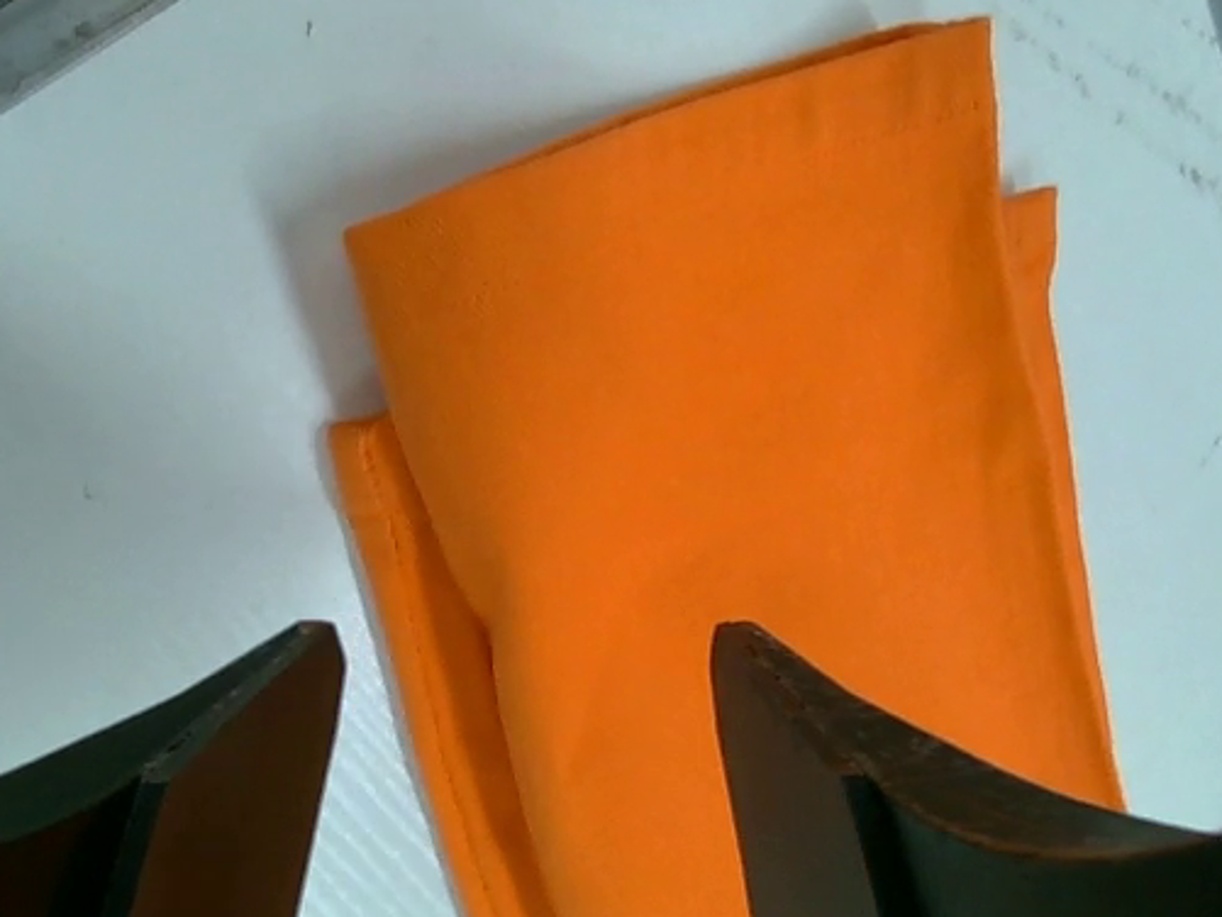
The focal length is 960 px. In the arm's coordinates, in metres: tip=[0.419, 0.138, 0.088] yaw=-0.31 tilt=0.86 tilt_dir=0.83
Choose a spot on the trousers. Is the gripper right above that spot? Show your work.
Trousers: at (750, 471)
Where the gripper would land: (394, 573)
Offset right in the image ≈ 0.089 m
Offset up in the image ≈ 0.019 m
Image right, in the arm's axes = (cos(yaw), sin(yaw)) = (cos(-0.31), sin(-0.31)) = (0.952, -0.305)
Image up, in the arm's axes = (-sin(yaw), cos(yaw)) = (0.305, 0.952)
Move = offset right × image right + offset up × image up = 0.089 × (0.952, -0.305) + 0.019 × (0.305, 0.952) = (0.091, -0.009) m
Goal = tip + move = (0.419, 0.138) + (0.091, -0.009) = (0.510, 0.129) m
Length of the move = √(0.091² + (-0.009)²) = 0.091 m
Lined up (within 0.02 m)? 0.091 ≥ 0.02, so no
